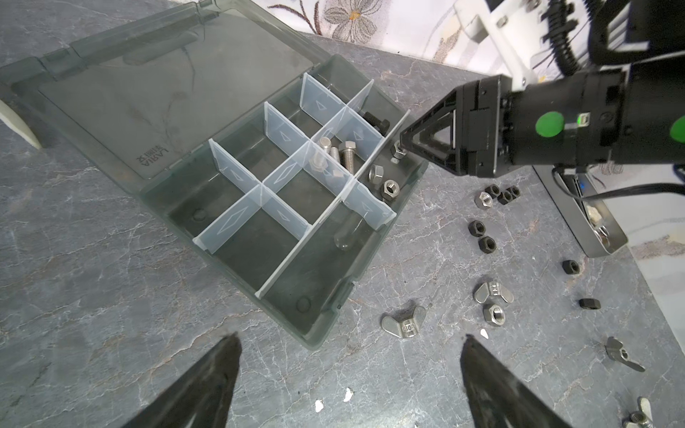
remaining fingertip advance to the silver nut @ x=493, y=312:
16.8cm.
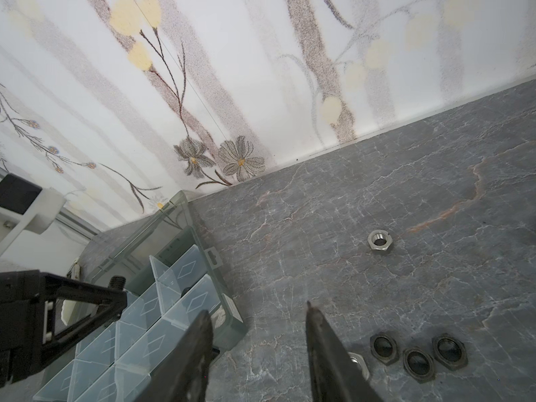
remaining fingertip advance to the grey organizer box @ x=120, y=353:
11.2cm.
